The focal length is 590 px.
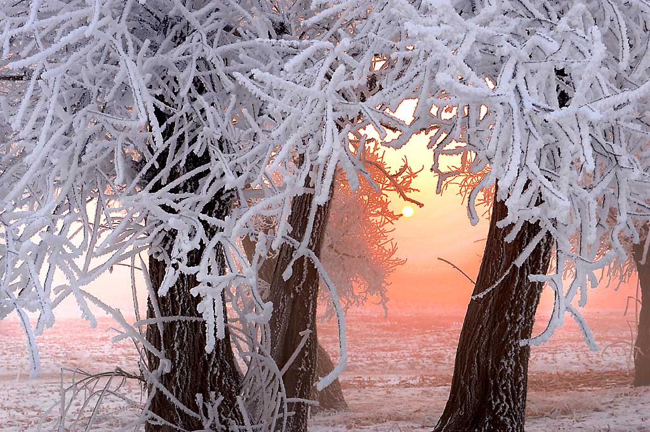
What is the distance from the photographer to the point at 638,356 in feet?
42.8

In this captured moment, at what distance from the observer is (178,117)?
4645mm

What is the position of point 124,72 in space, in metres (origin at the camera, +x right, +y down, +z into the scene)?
(-1.33, -0.96, 3.90)

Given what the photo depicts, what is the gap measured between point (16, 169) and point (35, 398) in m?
10.3

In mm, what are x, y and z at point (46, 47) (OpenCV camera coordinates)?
(-2252, -1358, 4738)

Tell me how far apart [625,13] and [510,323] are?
9.43 feet

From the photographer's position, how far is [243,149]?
4.44 meters

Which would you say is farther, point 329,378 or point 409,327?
point 409,327

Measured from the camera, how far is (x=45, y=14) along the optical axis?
15.5 feet

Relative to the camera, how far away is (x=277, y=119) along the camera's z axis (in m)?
3.79

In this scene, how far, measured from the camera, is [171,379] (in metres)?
4.82

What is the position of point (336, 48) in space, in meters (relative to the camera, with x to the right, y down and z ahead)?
(0.06, -0.89, 3.12)

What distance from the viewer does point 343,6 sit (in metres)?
3.29

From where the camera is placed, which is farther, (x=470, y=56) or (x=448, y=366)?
(x=448, y=366)

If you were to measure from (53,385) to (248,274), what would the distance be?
1337 centimetres

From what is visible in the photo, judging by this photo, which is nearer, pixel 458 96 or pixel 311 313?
pixel 458 96

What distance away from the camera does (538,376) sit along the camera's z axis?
16172 millimetres

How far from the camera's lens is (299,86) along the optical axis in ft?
9.26

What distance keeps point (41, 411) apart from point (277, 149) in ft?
32.9

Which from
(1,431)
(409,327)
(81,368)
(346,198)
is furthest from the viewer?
(409,327)

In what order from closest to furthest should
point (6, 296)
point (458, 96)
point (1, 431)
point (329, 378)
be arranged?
point (458, 96) → point (329, 378) → point (6, 296) → point (1, 431)

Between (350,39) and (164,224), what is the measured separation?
1832 mm

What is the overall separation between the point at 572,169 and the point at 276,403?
10.1 ft
